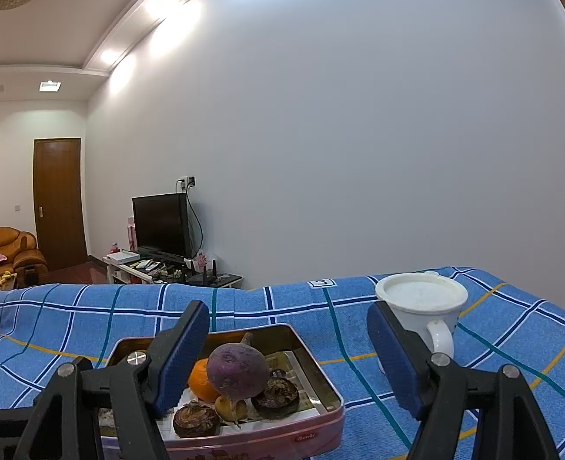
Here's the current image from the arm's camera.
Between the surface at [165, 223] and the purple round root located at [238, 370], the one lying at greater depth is the surface at [165, 223].
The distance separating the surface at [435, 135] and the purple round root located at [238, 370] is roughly 1.13 meters.
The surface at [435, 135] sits 0.94 meters from the camera.
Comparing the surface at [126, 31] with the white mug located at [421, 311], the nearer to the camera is the white mug located at [421, 311].
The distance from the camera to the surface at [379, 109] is 1.06 meters.
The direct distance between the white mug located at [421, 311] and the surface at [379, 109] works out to 1.10 meters.
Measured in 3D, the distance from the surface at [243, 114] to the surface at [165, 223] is 0.96 meters.
